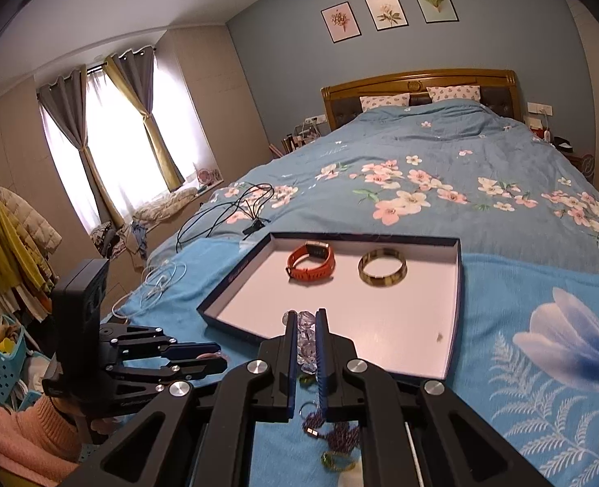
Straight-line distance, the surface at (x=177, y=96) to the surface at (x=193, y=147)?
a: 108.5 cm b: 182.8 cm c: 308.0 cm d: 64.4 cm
d
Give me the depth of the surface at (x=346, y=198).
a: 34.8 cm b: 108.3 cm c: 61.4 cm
c
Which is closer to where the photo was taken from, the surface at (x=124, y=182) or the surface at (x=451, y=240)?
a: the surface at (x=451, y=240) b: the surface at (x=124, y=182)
a
